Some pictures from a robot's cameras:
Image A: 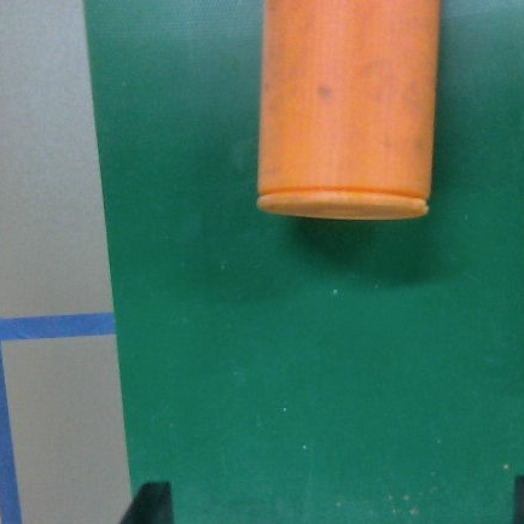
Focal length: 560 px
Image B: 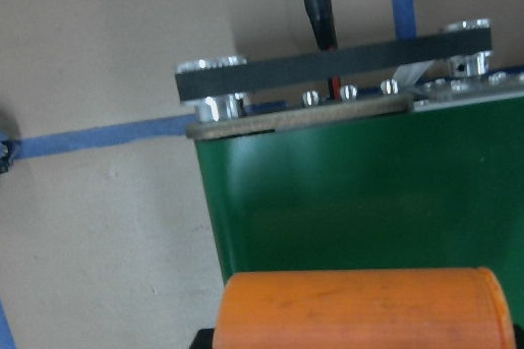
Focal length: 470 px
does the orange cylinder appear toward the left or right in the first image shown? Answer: right
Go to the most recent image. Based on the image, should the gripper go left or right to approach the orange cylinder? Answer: right
